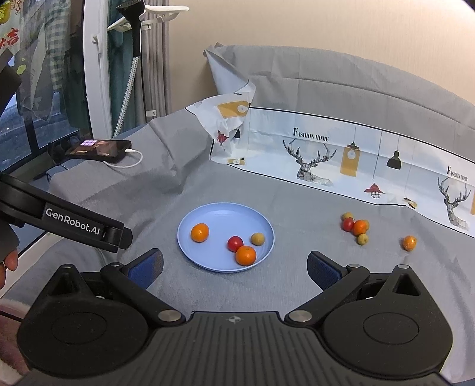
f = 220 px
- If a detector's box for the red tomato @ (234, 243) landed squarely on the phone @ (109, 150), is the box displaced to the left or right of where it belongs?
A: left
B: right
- A
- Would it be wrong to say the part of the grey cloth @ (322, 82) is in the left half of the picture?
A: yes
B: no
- A
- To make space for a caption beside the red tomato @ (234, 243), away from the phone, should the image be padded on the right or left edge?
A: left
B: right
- B
